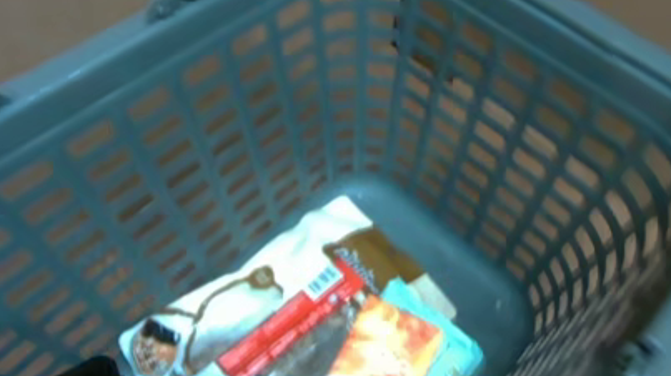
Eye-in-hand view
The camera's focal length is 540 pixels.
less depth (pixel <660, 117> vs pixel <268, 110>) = pixel <660, 117>
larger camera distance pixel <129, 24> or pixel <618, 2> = pixel <618, 2>
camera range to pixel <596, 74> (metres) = 0.280
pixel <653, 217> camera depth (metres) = 0.285
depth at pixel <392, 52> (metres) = 0.393
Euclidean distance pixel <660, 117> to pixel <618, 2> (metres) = 0.228
